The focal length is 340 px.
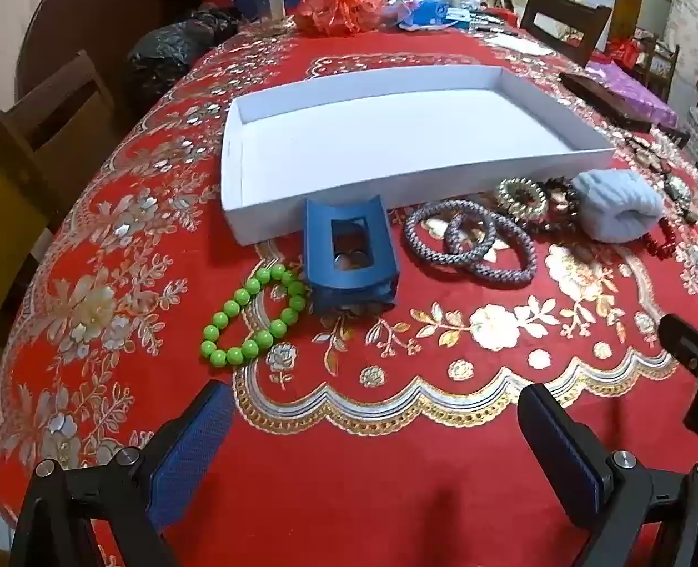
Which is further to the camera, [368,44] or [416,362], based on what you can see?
[368,44]

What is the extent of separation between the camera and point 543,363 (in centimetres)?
15.7

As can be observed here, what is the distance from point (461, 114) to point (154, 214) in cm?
31.7

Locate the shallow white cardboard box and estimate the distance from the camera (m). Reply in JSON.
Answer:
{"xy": [246, 219], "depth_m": 0.207}

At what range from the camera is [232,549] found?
11.6 cm

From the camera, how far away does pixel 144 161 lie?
0.334 metres

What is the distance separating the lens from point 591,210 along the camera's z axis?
0.608ft

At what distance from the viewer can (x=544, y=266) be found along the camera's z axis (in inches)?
7.66

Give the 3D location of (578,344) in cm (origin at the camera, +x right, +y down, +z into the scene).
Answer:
(13.0, 3.4, 16.0)

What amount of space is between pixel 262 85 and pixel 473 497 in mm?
518

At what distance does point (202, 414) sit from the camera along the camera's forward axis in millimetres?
87

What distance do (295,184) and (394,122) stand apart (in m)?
0.129

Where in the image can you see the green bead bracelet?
(251, 314)

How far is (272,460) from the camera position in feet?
0.468

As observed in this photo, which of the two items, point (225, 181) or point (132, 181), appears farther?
point (132, 181)

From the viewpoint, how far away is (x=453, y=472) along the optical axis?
132 millimetres

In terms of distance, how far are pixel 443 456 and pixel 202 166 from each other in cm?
31.5

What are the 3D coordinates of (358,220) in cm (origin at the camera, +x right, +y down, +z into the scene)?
(0.5, -3.7, 20.0)

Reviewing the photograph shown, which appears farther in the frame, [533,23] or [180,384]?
[533,23]
